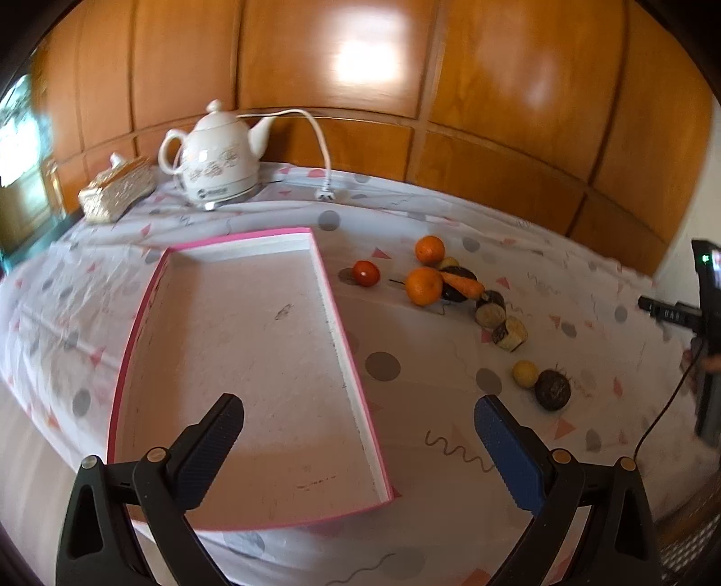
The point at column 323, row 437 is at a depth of 7.1 in.
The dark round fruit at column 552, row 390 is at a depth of 8.3 in.
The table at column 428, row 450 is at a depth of 7.2 in.
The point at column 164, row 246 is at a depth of 12.8 in.
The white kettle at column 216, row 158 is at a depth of 14.3 in.
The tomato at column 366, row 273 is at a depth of 11.6 in.
